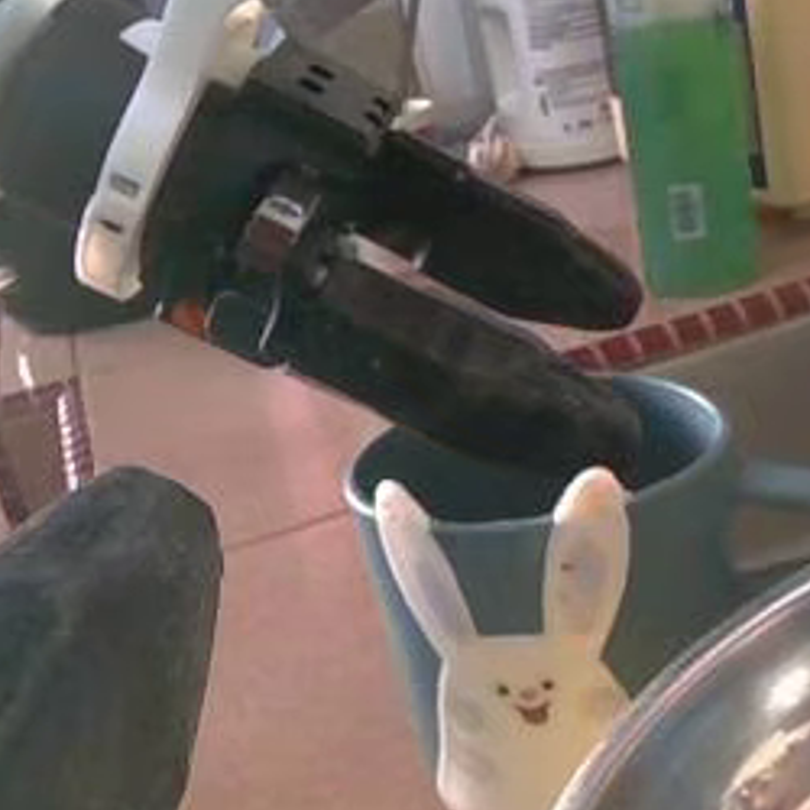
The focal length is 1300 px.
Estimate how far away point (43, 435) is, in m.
0.691
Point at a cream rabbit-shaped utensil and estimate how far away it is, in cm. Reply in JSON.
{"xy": [529, 704], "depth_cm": 26.3}
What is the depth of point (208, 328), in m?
0.267
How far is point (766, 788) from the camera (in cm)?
21.0
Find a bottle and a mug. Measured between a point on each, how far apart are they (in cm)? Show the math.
Bottle: pixel (678, 50), depth ≈ 61.5 cm
Mug: pixel (659, 610), depth ≈ 25.9 cm
Difference in the image plane ≈ 22.7 cm
Depth difference = 61.5 - 25.9 = 35.6 cm
Distance = √(difference in the image plane² + depth difference²) = √(22.7² + 35.6²) = 42.2 cm
